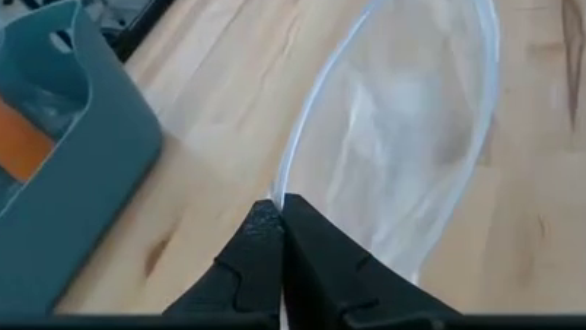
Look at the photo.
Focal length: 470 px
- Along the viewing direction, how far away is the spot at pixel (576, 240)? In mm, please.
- 191 mm
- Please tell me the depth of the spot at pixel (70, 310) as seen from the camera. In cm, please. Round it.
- 29 cm
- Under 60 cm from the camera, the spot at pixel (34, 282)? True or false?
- true
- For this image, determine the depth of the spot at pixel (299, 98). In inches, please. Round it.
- 13 in
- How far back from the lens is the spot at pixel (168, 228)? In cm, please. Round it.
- 30 cm
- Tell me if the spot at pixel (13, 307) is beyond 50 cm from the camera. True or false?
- false
